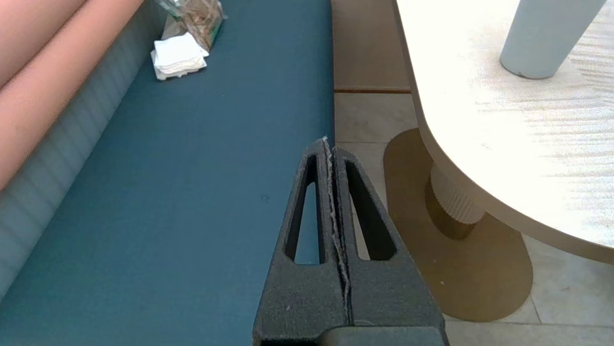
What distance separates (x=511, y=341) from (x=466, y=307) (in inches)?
5.33

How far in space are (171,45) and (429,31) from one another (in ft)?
2.334

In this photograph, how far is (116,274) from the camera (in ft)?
1.885

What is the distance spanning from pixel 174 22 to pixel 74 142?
47.8 centimetres

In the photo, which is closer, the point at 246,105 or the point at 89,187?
the point at 89,187

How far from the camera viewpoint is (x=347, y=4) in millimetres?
1374

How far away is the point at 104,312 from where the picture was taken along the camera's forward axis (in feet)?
1.758

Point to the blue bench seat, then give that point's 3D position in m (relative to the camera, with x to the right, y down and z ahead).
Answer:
(185, 186), at (-0.235, 0.026, 0.692)

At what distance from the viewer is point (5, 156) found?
0.480 metres

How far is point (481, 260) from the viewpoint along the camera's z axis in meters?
1.070

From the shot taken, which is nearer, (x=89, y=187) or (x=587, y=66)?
(x=587, y=66)

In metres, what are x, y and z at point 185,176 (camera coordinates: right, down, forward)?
(-0.241, 0.006, 0.709)

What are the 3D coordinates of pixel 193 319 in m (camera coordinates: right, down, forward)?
(-0.166, 0.215, 0.528)

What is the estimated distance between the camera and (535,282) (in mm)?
1064

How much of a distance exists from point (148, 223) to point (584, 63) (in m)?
0.677

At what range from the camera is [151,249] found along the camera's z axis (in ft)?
1.982

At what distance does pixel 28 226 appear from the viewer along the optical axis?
1.947ft

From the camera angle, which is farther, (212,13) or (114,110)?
(212,13)
